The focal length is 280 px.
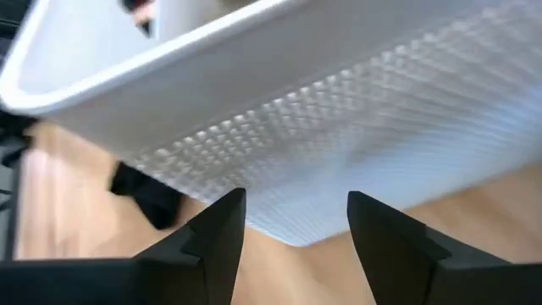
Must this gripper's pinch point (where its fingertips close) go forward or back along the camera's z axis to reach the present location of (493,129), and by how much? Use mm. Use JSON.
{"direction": "forward", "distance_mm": 44}

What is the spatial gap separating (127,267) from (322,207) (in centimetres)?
15.1

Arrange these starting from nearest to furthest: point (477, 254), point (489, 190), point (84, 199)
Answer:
point (477, 254), point (489, 190), point (84, 199)

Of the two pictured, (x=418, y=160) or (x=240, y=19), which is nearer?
(x=240, y=19)

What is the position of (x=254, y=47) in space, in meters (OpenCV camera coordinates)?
(-0.005, -0.029, 0.074)

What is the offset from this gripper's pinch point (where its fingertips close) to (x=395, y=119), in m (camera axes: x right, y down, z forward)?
(0.044, -0.034, 0.011)

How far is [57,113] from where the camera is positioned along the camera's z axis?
7.2 centimetres

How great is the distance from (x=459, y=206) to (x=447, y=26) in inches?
7.46

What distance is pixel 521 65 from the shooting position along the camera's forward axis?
0.11m

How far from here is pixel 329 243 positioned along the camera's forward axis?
23.9 centimetres

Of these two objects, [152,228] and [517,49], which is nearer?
[517,49]

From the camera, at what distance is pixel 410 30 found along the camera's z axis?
84 mm

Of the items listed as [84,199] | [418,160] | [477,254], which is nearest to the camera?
[477,254]

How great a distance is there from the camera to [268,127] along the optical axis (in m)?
0.10

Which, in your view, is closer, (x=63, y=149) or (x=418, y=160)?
(x=418, y=160)

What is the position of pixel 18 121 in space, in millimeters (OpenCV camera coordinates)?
(-436, -57, 468)

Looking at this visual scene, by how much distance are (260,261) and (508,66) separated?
21.8 centimetres

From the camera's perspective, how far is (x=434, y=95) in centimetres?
11.3

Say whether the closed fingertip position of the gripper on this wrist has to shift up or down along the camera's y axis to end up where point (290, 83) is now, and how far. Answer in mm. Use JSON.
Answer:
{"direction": "up", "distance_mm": 41}

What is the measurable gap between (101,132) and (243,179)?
6.0 centimetres

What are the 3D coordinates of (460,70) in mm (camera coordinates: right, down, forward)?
(73, -33, 106)

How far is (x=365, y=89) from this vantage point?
3.94 inches

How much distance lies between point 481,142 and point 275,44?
0.15 meters

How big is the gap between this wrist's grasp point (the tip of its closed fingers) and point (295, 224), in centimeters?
8.1

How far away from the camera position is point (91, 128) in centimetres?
7.9

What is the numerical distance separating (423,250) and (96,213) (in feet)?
1.22

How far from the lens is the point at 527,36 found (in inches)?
3.94
